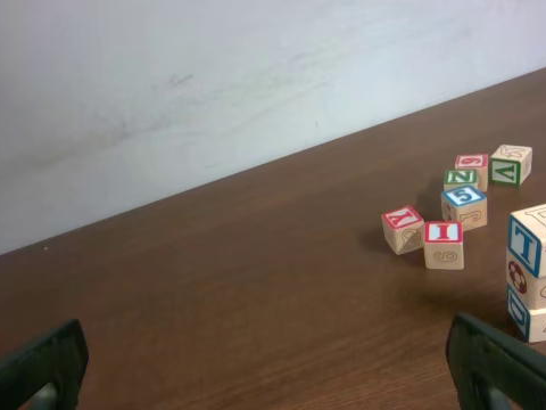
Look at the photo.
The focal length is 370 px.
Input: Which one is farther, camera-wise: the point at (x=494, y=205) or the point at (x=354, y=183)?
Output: point at (x=354, y=183)
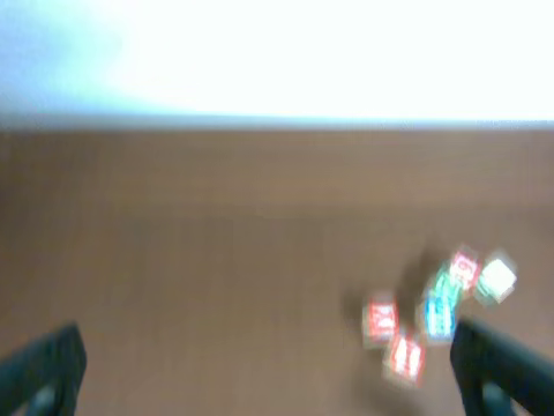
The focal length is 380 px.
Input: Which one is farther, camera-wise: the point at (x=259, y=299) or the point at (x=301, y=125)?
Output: point at (x=301, y=125)
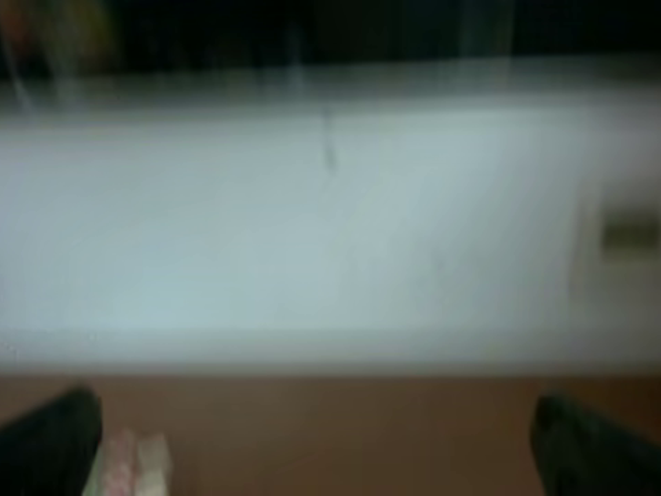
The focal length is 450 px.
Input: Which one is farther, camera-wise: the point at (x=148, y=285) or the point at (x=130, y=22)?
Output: point at (x=148, y=285)
